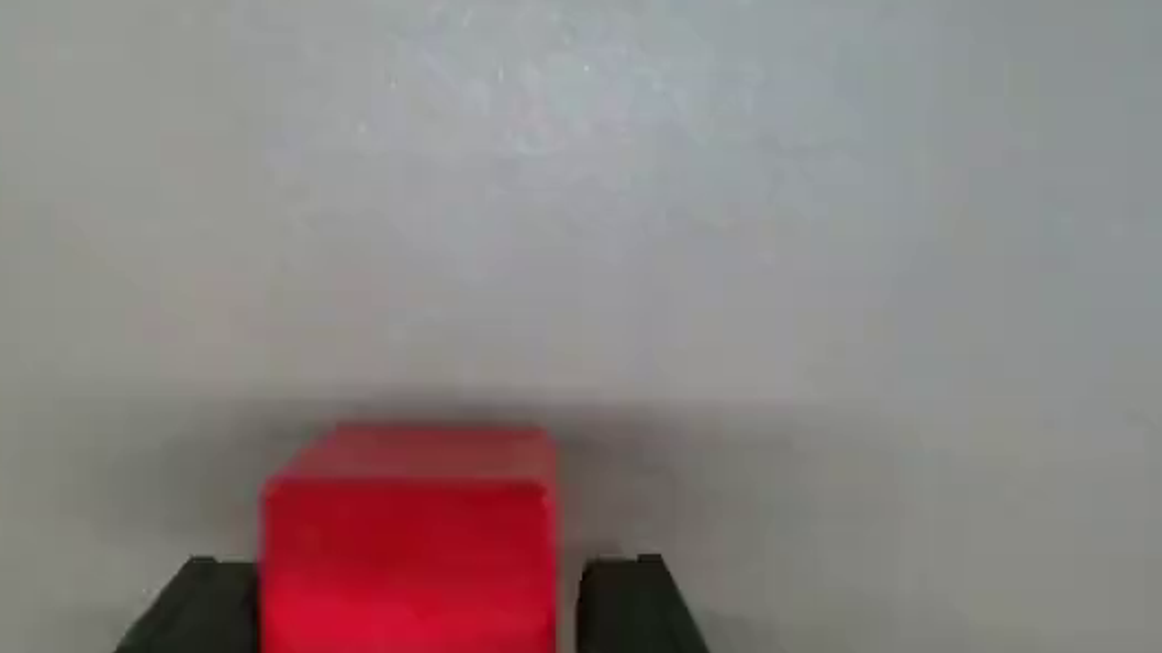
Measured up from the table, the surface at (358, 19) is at 0.0cm.
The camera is 18.5cm above the table.
